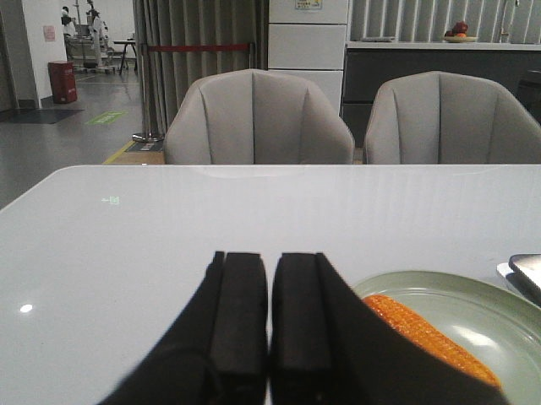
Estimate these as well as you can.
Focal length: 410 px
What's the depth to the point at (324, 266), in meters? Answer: 0.104
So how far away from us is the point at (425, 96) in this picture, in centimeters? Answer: 120.9
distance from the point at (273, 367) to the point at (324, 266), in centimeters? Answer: 3.3
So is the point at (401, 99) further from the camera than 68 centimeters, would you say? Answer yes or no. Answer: Yes
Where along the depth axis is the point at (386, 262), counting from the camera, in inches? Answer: 20.2
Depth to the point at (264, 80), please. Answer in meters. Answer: 1.186
